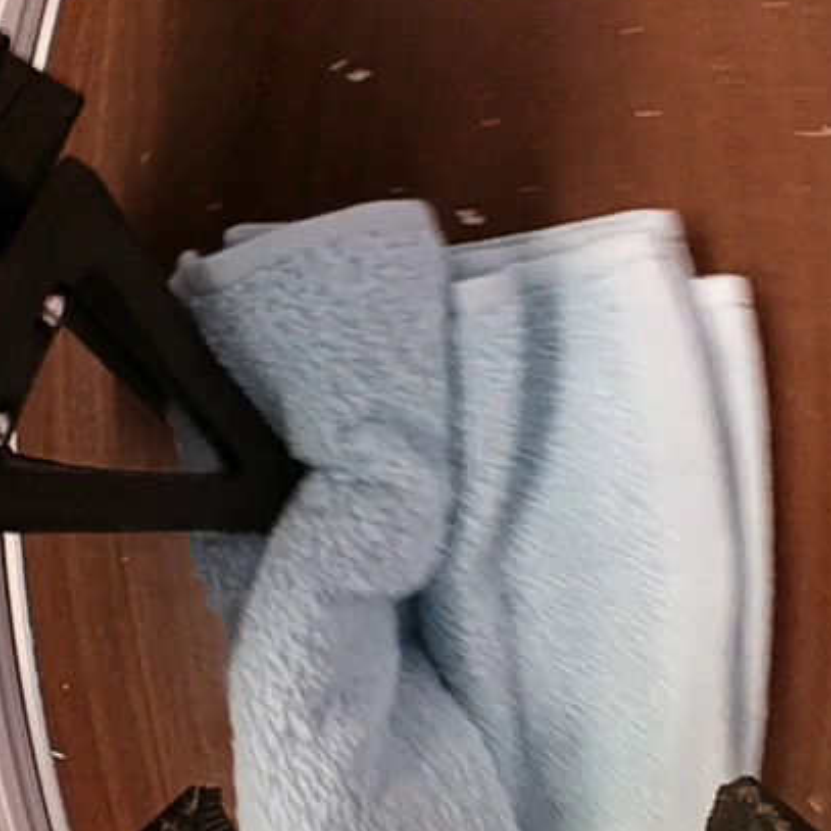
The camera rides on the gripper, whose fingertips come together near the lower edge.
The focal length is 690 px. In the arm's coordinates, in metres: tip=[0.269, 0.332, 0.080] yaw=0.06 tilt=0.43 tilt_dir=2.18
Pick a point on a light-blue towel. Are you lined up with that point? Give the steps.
Light-blue towel: pixel (499, 617)
Spot straight below the gripper: (530, 691)
Offset right in the image ~ -0.007 m
Offset up in the image ~ 0.017 m
Image right, in the arm's axes = (cos(yaw), sin(yaw)) = (cos(0.06), sin(0.06)) = (0.998, 0.060)
Image up, in the arm's axes = (-sin(yaw), cos(yaw)) = (-0.060, 0.998)
Move = offset right * image right + offset up * image up = -0.007 * (0.998, 0.060) + 0.017 * (-0.060, 0.998) = (-0.008, 0.017) m
Goal = tip + move = (0.269, 0.332) + (-0.008, 0.017) = (0.261, 0.349) m
Length of the move = sqrt((-0.008)**2 + 0.017**2) = 0.019 m
Lined up (within 0.02 m)? 0.019 < 0.02, so yes
